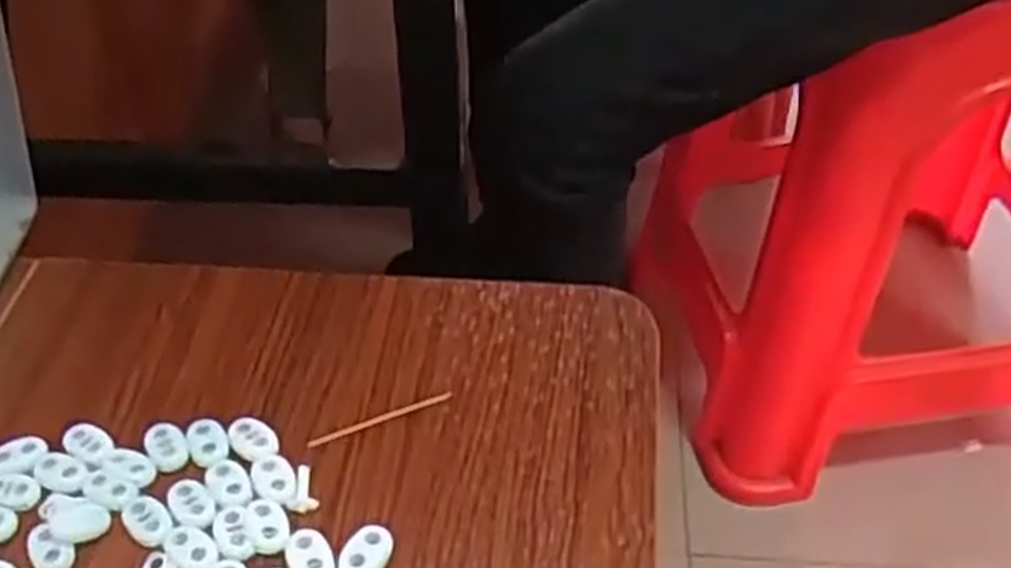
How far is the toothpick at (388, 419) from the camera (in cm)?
39.8
